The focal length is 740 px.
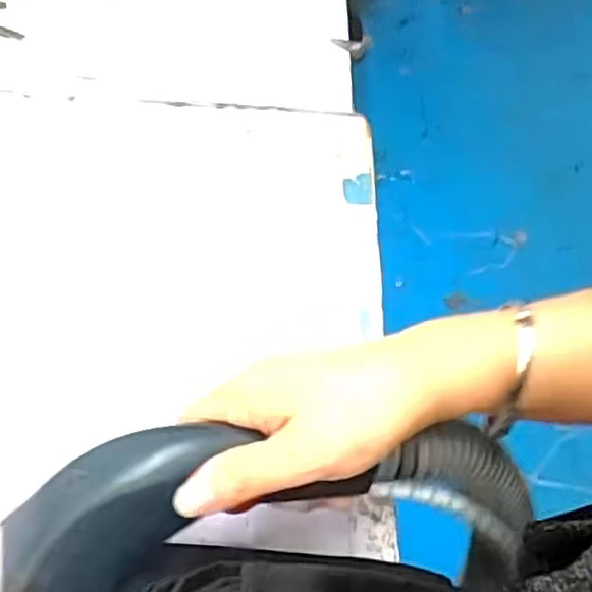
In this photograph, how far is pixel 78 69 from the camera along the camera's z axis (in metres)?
0.61

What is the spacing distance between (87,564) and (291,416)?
0.377ft

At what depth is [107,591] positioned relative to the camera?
34.8cm

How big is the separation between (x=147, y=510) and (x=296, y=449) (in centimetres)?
7.5

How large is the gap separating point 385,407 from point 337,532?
132mm

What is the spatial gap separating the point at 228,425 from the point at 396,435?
7.8 centimetres

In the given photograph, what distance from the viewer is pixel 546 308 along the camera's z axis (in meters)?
0.36

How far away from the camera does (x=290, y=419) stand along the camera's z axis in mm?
334

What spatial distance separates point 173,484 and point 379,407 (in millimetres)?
99

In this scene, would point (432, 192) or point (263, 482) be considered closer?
point (263, 482)

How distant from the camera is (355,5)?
2.06m

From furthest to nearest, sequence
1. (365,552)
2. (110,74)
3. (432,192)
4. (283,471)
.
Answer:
(432,192) → (110,74) → (365,552) → (283,471)

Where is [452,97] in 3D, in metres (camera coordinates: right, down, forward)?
(0.451, -0.573, 2.137)

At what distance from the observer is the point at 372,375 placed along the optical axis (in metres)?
0.34

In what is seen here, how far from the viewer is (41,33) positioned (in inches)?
25.12

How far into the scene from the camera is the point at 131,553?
34.9 cm

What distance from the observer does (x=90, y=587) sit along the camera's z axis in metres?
0.34

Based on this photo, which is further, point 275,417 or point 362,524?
point 362,524

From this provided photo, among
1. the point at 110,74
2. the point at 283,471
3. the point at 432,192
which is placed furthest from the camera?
the point at 432,192

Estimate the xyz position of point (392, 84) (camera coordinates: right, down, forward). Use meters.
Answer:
(0.267, -0.587, 2.044)

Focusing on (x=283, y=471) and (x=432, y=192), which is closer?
(x=283, y=471)

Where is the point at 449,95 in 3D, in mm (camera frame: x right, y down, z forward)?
(440, -576, 2124)
